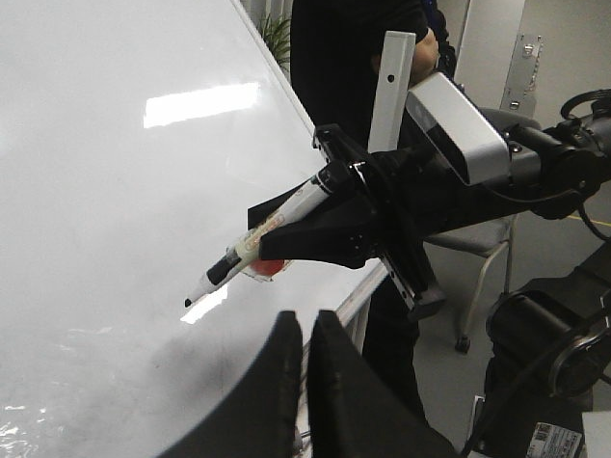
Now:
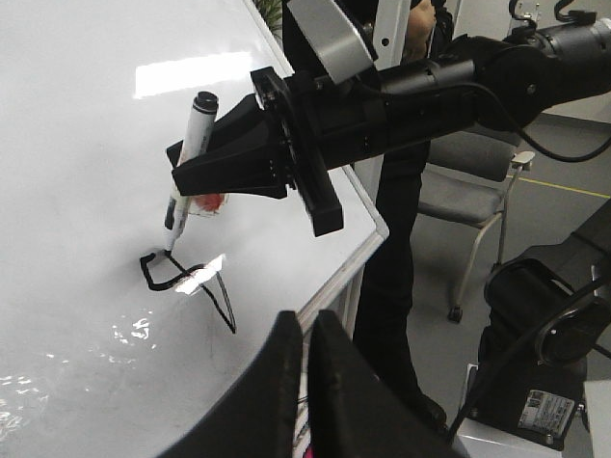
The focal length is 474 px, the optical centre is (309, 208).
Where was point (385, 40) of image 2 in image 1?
[390, 77]
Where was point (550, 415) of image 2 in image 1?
[558, 448]
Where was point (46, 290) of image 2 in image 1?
[64, 321]
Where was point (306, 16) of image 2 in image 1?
moved
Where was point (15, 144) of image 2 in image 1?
[38, 179]
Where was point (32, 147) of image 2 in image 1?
[54, 182]
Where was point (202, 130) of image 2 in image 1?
moved
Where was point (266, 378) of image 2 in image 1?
on the gripper
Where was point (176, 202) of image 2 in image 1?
moved
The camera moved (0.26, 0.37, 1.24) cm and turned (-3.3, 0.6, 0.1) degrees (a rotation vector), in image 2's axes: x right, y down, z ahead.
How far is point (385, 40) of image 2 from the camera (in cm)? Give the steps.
Match in image 1: (390, 77)
Lens distortion: small
With the camera's turn undone = (390, 77) rotated by (3.3, -0.6, -0.1) degrees = (386, 47)
Parallax in y = 47 − 40 = 7 px, too small to triangulate
Depth by eye ≈ 61.3 cm
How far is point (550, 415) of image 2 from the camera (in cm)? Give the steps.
Match in image 1: (558, 448)
Lens distortion: small
With the camera's turn undone = (558, 448) rotated by (3.3, -0.6, -0.1) degrees = (546, 413)
Parallax in x = 546 − 550 = -4 px, too small to triangulate
Depth by eye ≈ 45.5 cm
